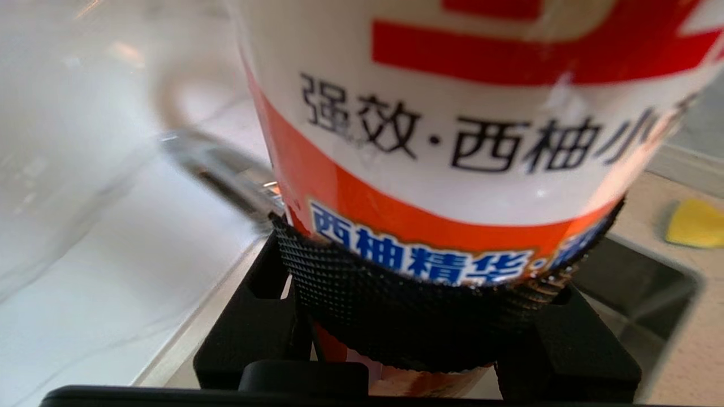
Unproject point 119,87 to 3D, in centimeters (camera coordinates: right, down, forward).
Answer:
(-24.1, -11.9, 36.3)

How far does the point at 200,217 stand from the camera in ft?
1.617

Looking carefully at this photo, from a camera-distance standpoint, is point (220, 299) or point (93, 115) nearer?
point (93, 115)

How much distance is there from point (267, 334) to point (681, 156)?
0.557 meters

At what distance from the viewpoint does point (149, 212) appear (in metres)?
0.440

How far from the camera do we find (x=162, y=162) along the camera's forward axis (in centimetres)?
42.5

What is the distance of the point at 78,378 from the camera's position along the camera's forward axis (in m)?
0.466

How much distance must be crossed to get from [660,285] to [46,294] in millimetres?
730

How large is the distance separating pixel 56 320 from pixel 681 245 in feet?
2.379

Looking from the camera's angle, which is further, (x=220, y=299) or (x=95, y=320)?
(x=220, y=299)

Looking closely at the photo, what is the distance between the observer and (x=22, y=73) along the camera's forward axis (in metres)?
0.310

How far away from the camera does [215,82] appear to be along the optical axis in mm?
428

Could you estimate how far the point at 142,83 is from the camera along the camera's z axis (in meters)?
0.376

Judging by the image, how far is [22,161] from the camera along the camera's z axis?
0.334m

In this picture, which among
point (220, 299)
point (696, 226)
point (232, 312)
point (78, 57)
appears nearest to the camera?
point (232, 312)

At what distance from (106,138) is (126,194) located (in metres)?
0.068

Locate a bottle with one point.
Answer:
(453, 142)

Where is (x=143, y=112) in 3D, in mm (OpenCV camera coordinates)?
(-232, -100, 388)
